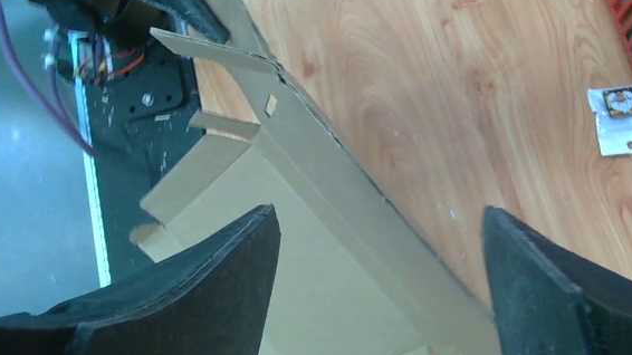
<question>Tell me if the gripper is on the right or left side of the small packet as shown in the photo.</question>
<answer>Left</answer>
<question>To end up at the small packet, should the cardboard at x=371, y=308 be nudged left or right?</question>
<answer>Right</answer>
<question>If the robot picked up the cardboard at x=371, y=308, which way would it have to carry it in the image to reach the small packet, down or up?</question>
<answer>Up</answer>
